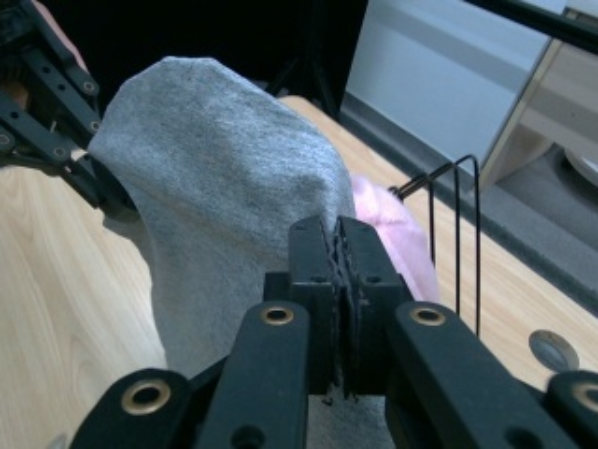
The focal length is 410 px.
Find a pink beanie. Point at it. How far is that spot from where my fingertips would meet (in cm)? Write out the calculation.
Where the fingertips would meet: at (326, 248), depth ≈ 11.2 cm
Pink beanie: at (382, 210), depth ≈ 23.1 cm
Ahead = object depth − fingertip depth = 23.1 − 11.2 = 11.9 cm
Right of the fingertips ≈ 4.1 cm
Down from the fingertips ≈ -1.4 cm
Straight-line distance = √(ahead² + right² + down²) = √(11.9² + 4.1² + (-1.4)²) = 12.7 cm
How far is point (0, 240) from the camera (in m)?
0.433
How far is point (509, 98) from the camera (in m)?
1.318
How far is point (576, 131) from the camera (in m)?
1.225
